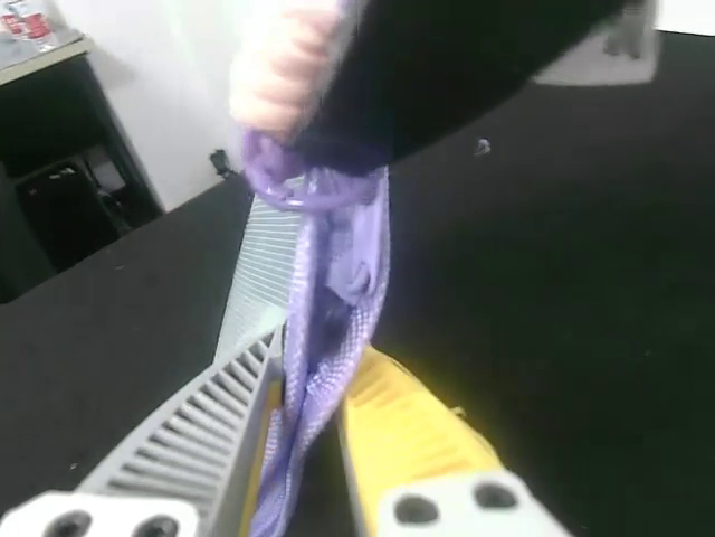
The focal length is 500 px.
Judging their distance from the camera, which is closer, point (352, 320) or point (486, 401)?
point (352, 320)

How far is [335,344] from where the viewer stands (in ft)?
0.408

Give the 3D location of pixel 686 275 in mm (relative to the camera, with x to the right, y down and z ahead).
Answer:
(213, 6, 327)

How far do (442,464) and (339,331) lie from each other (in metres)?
0.045

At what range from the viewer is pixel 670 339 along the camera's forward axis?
0.288 meters

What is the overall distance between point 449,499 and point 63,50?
5.780ft

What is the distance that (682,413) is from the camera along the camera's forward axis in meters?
0.249

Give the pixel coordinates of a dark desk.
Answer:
(123,324)

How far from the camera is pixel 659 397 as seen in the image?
0.853 ft

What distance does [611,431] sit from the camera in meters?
0.253

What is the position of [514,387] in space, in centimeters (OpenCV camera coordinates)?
(9.3, 7.1, 29.7)

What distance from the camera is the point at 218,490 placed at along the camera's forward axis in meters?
0.084

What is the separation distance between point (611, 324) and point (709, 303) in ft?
0.188

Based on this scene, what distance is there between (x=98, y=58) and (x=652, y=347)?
69.24 inches

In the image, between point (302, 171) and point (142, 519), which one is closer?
point (142, 519)

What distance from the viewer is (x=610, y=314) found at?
0.319 metres

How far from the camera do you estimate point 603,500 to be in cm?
22.8

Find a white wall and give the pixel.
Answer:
(168, 101)

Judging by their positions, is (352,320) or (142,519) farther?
(352,320)
